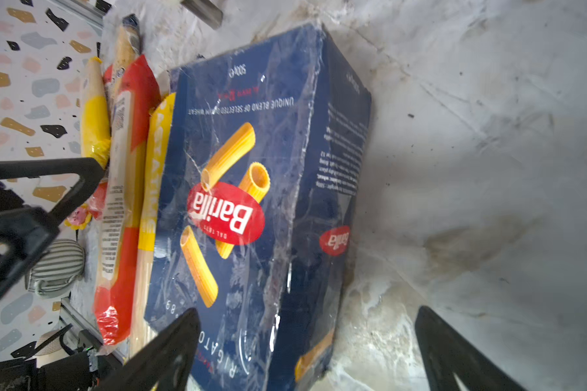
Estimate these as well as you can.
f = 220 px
Approach-axis distance from fingertips to the red-ended bag at [125, 169], please.
16.6 cm
so is the red-ended bag at [125, 169] left of the tool tip or what
yes
